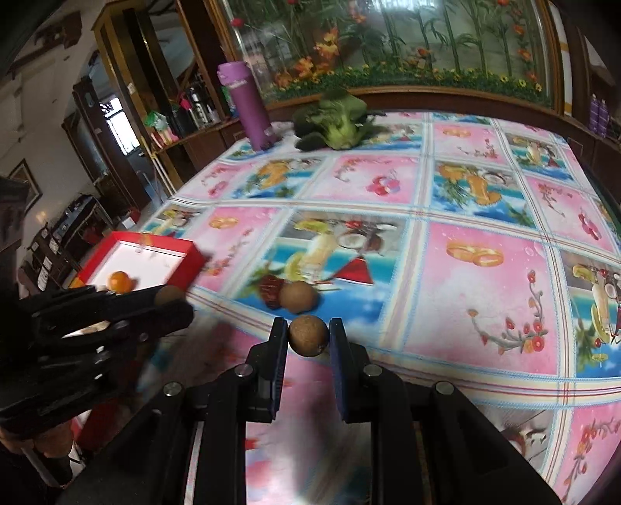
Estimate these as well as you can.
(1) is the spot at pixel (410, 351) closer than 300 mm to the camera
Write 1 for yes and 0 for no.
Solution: 1
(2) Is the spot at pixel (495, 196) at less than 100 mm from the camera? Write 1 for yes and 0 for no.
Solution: 0
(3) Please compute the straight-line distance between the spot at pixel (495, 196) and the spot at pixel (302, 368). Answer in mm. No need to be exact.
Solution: Approx. 259 mm
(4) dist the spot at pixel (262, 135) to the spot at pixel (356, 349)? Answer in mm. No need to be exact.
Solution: Approx. 489 mm
